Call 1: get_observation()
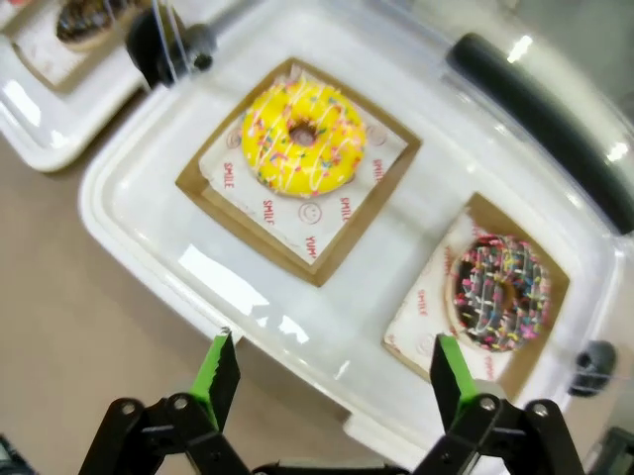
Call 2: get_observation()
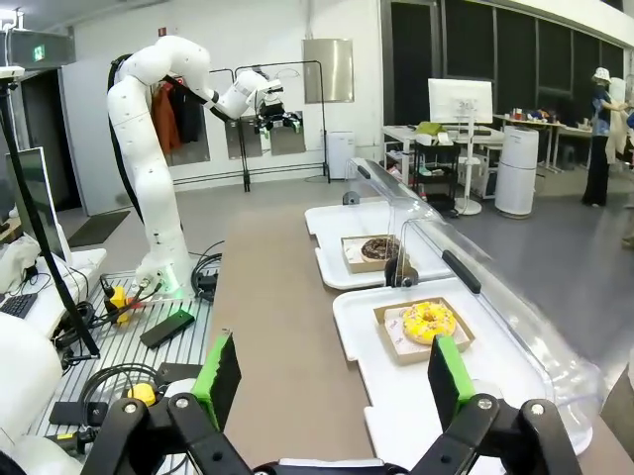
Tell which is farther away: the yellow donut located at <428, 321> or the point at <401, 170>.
The point at <401, 170>.

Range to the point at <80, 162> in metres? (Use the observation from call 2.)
Roughly 3.912 m.

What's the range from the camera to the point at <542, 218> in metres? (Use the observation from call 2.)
Roughly 3.146 m.

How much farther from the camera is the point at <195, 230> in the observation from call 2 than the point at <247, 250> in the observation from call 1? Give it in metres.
2.975 m.

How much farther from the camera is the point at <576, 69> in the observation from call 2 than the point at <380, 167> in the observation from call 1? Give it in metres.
3.830 m.

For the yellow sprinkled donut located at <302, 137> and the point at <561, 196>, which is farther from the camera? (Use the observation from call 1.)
The point at <561, 196>.

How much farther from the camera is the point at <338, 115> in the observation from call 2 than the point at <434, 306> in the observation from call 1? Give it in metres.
3.913 m.

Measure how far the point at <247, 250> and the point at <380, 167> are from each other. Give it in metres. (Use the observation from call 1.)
Roughly 0.126 m.

